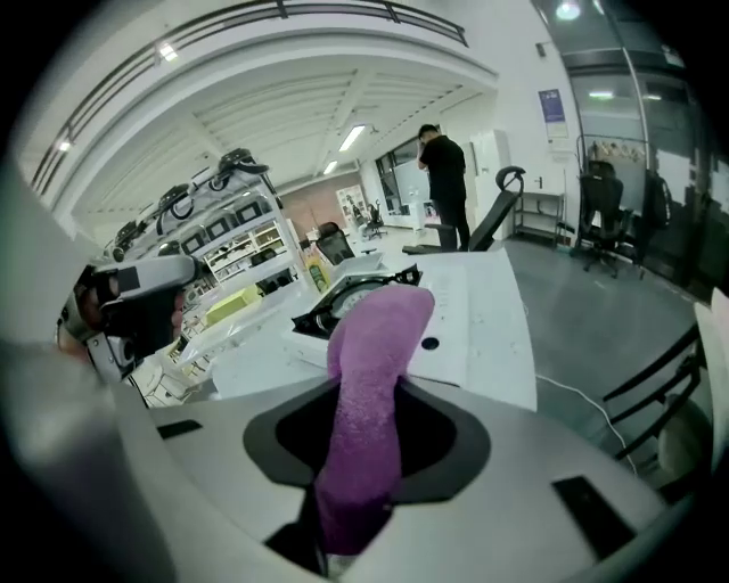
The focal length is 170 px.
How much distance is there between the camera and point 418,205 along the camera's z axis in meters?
3.965

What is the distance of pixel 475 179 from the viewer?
212.2 cm

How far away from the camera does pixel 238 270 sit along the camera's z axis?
5386mm

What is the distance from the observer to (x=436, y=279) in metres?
0.319

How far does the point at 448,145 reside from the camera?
50.49 inches

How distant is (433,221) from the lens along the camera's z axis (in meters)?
3.887

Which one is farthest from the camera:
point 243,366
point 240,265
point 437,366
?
point 240,265

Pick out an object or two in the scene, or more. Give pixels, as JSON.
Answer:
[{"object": "cloth", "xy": [371, 386]}, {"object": "stove", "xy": [362, 290]}]

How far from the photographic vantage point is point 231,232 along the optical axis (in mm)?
1088

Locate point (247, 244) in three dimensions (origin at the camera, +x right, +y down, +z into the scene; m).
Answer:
(-4.375, -1.761, 5.297)

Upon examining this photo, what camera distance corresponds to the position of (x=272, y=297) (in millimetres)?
1801

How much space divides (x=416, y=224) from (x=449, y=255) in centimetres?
404.3

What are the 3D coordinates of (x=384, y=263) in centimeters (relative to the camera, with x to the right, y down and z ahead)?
(5.7, -11.7, 66.9)

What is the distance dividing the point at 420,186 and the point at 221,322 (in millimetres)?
5066

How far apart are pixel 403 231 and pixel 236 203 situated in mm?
4367

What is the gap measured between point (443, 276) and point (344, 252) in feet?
6.921

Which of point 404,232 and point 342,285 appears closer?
point 342,285

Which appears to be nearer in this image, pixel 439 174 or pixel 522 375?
pixel 522 375
